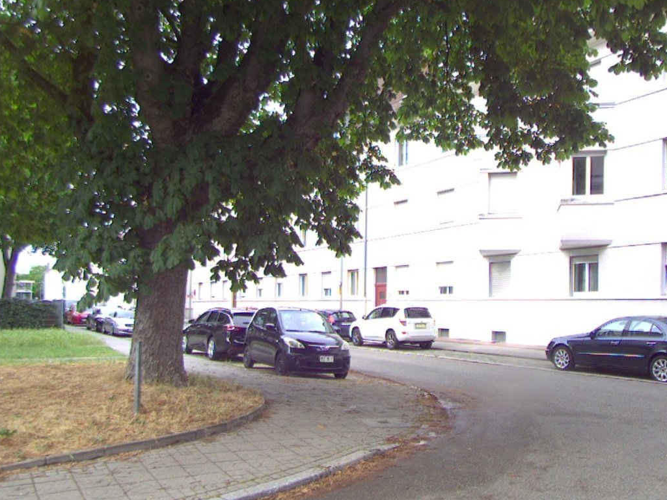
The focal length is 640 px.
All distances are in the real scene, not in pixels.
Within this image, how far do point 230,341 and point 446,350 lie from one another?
288 inches

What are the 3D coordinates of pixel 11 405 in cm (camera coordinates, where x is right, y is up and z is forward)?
(-353, -164, 698)

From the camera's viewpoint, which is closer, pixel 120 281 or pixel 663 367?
pixel 120 281

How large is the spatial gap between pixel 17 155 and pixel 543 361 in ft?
44.1

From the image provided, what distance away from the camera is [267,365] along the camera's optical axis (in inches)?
587

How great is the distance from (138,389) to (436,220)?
2178 centimetres

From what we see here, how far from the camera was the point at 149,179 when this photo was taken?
8.32m

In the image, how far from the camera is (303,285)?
131 feet

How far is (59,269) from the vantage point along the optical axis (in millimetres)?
8527

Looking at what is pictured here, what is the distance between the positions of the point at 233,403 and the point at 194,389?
27.3 inches

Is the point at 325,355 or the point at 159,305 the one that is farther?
the point at 325,355

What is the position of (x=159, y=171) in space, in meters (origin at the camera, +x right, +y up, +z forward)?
(-2.26, 0.97, 8.44)

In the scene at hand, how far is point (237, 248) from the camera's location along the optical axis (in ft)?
31.0

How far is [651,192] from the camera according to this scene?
757 inches

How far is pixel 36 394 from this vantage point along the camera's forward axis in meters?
7.60

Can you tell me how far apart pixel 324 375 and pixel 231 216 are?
557 centimetres

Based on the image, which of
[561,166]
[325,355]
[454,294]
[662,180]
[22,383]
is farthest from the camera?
[454,294]

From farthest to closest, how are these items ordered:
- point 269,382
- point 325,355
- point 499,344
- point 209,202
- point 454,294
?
point 454,294 → point 499,344 → point 325,355 → point 269,382 → point 209,202

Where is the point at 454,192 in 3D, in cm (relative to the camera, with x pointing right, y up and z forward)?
(513, 234, 2727)

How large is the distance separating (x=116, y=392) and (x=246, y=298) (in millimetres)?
40304

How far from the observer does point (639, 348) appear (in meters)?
14.7

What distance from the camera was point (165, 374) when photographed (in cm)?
857
